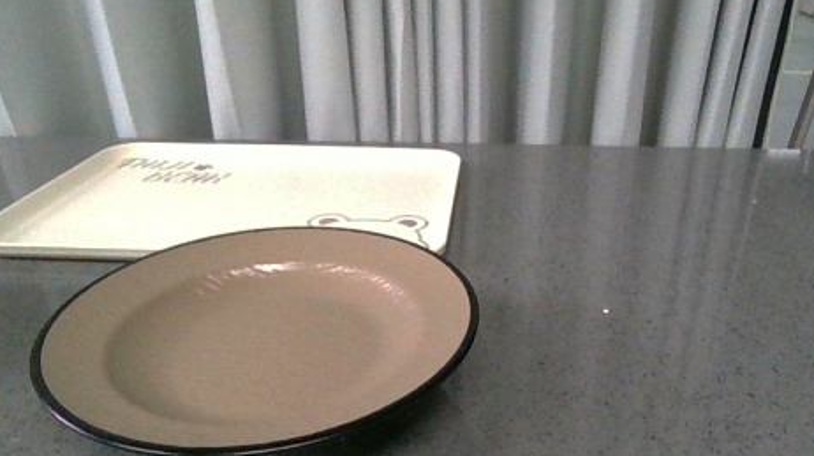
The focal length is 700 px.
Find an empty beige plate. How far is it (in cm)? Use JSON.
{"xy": [111, 407], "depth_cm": 31.4}
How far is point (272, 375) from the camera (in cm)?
36.9
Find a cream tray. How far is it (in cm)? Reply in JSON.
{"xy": [145, 206], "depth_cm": 63.1}
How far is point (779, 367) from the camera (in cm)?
41.5
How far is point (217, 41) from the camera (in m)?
0.756
